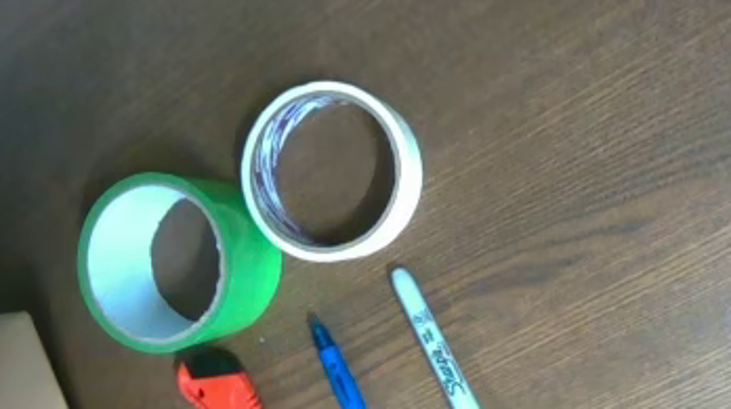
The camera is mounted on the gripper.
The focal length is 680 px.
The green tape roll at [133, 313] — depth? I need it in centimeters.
35.7 cm.
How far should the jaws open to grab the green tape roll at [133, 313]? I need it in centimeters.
9.9 cm.
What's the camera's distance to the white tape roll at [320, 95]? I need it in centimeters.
34.8 cm.
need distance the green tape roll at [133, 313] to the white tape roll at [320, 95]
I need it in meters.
0.151 m.
